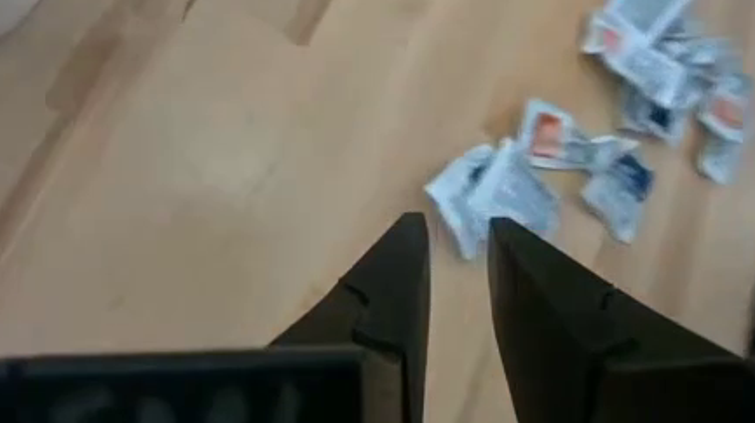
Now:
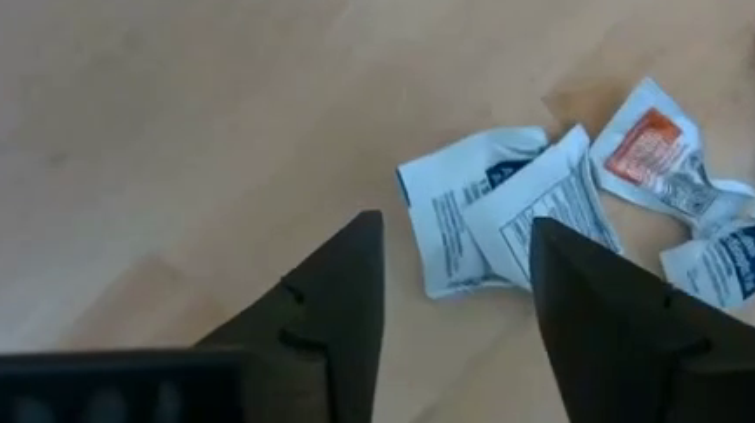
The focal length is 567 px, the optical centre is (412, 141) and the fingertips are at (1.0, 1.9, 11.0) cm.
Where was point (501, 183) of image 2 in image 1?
[480, 181]
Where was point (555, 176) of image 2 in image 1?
[505, 167]
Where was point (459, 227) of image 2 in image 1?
[468, 211]
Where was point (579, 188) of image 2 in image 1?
[520, 170]
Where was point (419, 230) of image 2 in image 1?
[447, 217]
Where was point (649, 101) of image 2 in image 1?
[537, 109]
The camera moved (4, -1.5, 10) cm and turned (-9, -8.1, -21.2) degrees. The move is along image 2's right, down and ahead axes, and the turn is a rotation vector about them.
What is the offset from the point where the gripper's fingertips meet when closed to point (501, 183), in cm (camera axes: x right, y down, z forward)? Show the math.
In image 1: (480, 181)
Lens distortion: small
With the camera's turn undone = (480, 181) rotated by (9, 8.1, 21.2) degrees = (558, 131)
Parallax in x = 558 - 501 = 57 px
Pixels from centre = 558 - 412 = 146 px
Depth = (focal length × move right - pixels from centre × move ahead) / parallax = (567 × 4 - 146 × 10) / 57 = (2268 - 1460) / 57 = 808 / 57 = 14.2 cm
Right of the camera = (x - centre x) × depth / focal length = (501 - 412) × 14.2 / 567 = 2.2 cm
Down from the camera = (y - centre y) × depth / focal length = (183 - 141) × 14.2 / 567 = 1.1 cm
Offset = (right, down, depth) - fingertips = (2.2, 1.1, 14.2) - (1.0, 1.9, 11.0) = (1.2, -0.8, 3.2) cm
Between the fingers? no
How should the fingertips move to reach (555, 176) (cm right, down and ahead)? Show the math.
In image 1: (505, 167)
Lens distortion: small
With the camera's turn undone = (505, 167) rotated by (9, 8.1, 21.2) degrees = (588, 127)
Parallax in y = 127 - 176 = -49 px
Pixels from centre = 127 - 141 = -14 px
Depth = (focal length × move down - pixels from centre × move ahead) / parallax = (567 × (-1.5) - (-14) × 10) / (-49) = (-850.5 - (-140)) / (-49) = -710.5 / (-49) = 14.5 cm
Right of the camera = (x - centre x) × depth / focal length = (555 - 412) × 14.5 / 567 = 3.7 cm
Down from the camera = (y - centre y) × depth / focal length = (176 - 141) × 14.5 / 567 = 0.9 cm
Offset = (right, down, depth) - fingertips = (3.7, 0.9, 14.5) - (1.0, 1.9, 11.0) = (2.7, -1.0, 3.5) cm
Between the fingers? no
